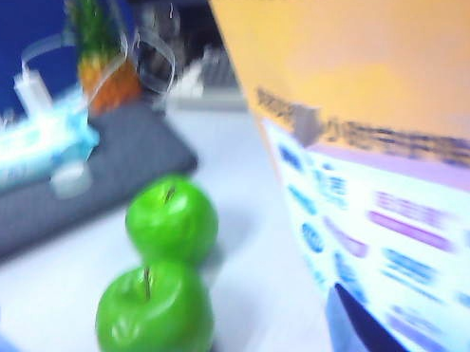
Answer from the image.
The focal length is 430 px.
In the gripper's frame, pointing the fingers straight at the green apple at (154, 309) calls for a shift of 2 centimetres to the left and 16 centimetres down.
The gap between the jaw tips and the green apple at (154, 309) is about 20 centimetres.
